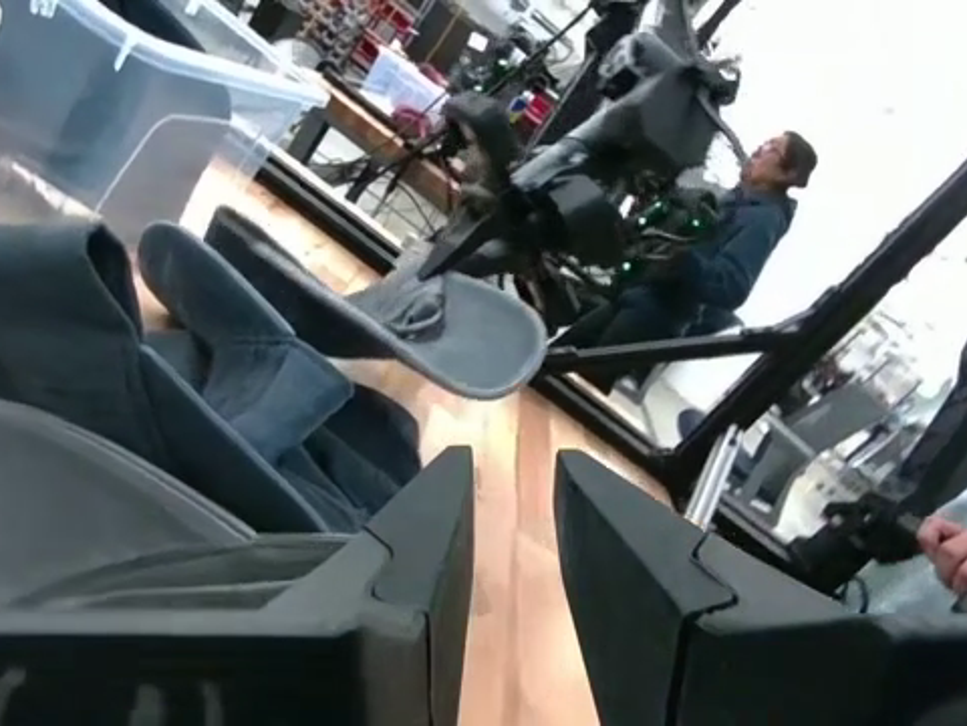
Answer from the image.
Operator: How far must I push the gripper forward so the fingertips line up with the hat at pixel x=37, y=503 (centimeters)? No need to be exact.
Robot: 8
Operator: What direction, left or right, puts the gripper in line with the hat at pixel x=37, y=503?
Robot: left
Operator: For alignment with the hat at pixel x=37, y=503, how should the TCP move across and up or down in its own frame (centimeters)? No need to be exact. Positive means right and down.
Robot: -15, 5
